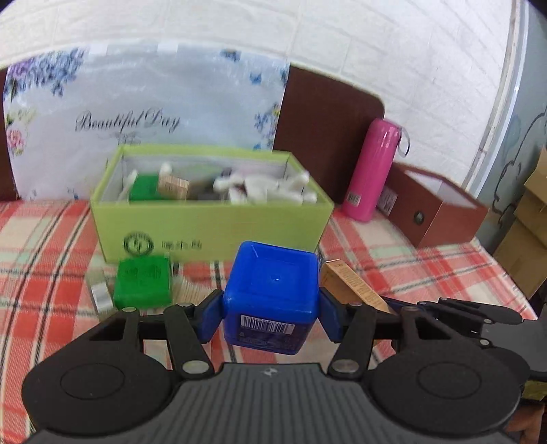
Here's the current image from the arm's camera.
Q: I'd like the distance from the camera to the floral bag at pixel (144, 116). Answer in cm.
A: The camera is 31.5 centimetres from the floral bag at pixel (144, 116).
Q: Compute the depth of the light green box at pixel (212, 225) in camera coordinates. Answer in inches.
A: That's 10.5 inches.
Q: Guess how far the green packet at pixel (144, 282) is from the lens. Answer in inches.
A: The depth is 9.0 inches.
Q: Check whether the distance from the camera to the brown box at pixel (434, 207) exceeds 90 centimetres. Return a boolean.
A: False
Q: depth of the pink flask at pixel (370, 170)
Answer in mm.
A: Estimated at 422 millimetres.
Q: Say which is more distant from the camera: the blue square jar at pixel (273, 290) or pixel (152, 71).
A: I'd go with pixel (152, 71).
